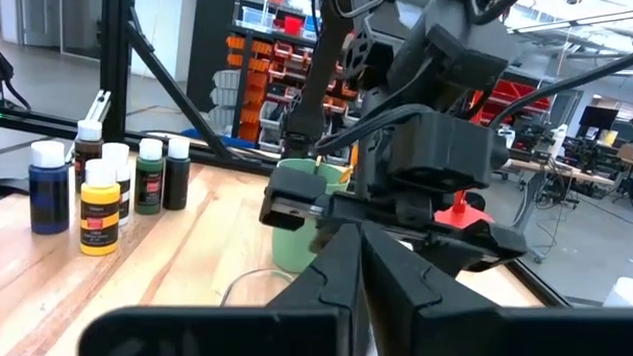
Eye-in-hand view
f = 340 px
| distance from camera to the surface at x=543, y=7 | 4.28 m |
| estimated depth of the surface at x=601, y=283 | 2.36 m |
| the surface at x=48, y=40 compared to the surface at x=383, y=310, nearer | the surface at x=383, y=310 |
